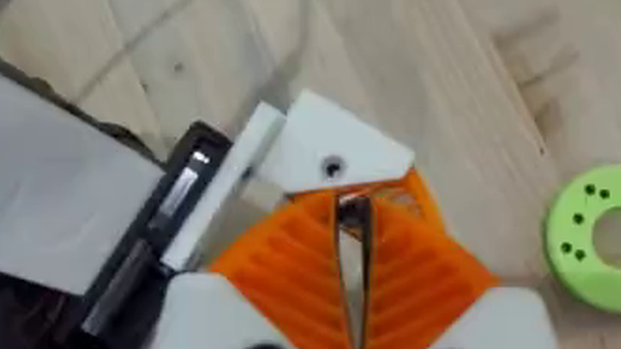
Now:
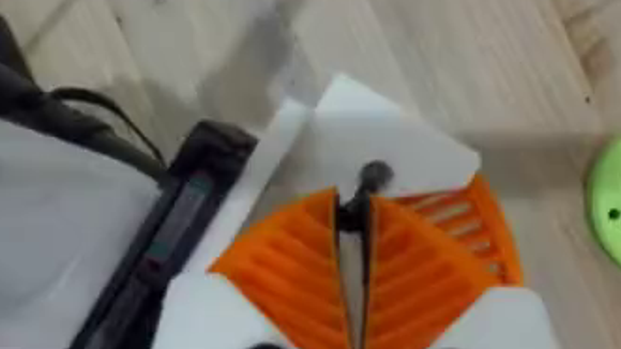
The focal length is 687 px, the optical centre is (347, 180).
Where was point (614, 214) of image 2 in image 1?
[566, 247]
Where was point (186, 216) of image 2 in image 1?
[180, 186]
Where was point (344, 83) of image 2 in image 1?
[306, 92]
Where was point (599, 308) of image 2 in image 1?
[559, 337]
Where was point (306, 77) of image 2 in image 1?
hidden
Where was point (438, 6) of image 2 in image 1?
[411, 74]
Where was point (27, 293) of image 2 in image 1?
[55, 230]
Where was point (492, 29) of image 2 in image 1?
[457, 92]
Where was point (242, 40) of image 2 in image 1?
[247, 102]
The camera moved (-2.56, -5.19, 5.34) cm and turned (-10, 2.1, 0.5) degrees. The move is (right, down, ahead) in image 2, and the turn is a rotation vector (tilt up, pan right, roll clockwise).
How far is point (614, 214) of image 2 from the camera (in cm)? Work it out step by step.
Match in image 1: (566, 247)
Lens distortion: small
Corrected for the turn = (566, 247) rotated by (10, -2.1, -0.5) degrees = (538, 125)
Parallax in y = 125 − 214 = -89 px
Pixels from centre = 125 − 180 = -55 px
Depth = (focal length × move down − pixels from centre × move ahead) / parallax = (687 × (-5.19) − (-55) × 5.34) / (-89) = (-3565.53 − (-293.7)) / (-89) = -3271.83 / (-89) = 36.8 cm
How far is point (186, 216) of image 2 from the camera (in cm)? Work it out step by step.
Match in image 1: (180, 186)
Lens distortion: small
Corrected for the turn = (180, 186) rotated by (10, -2.1, -0.5) degrees = (150, 66)
Parallax in y = 66 − 216 = -150 px
Pixels from centre = 66 − 180 = -114 px
Depth = (focal length × move down − pixels from centre × move ahead) / parallax = (687 × (-5.19) − (-114) × 5.34) / (-150) = (-3565.53 − (-608.76)) / (-150) = -2956.77 / (-150) = 19.7 cm
